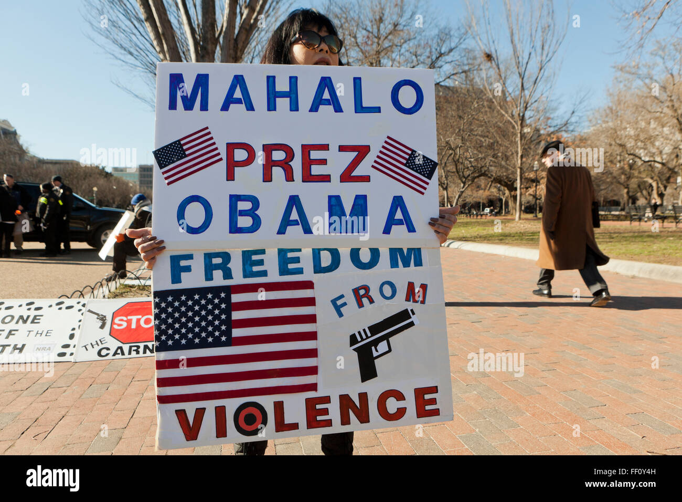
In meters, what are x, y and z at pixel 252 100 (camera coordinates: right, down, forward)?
(-0.34, -0.58, 1.78)

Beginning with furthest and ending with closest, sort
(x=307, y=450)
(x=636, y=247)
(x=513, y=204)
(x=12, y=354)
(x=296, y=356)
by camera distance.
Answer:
(x=513, y=204) > (x=636, y=247) > (x=12, y=354) > (x=307, y=450) > (x=296, y=356)

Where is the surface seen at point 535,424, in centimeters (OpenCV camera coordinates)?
(120, 106, 286)

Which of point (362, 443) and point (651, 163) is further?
point (651, 163)

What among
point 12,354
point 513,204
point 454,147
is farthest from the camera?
point 513,204

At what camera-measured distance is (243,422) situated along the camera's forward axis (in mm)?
1699

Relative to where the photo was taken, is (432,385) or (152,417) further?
(152,417)

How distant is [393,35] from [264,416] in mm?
17950

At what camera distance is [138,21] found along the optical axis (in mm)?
8180

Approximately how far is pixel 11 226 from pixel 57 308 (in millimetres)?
9434

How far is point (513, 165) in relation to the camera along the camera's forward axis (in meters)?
32.2

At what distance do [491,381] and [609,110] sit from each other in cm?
3893

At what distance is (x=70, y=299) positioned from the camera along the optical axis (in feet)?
14.7

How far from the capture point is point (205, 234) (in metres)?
1.71

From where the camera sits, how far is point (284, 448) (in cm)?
264

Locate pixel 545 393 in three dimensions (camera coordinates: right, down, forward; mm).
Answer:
(1465, 1021, 3336)

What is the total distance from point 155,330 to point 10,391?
105 inches

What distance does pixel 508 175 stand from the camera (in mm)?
35656

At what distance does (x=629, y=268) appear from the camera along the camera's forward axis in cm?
894

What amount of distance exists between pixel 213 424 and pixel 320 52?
1607 mm

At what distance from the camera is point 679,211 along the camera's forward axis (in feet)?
68.6

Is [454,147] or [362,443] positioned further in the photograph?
[454,147]

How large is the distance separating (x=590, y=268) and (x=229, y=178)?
18.8 ft
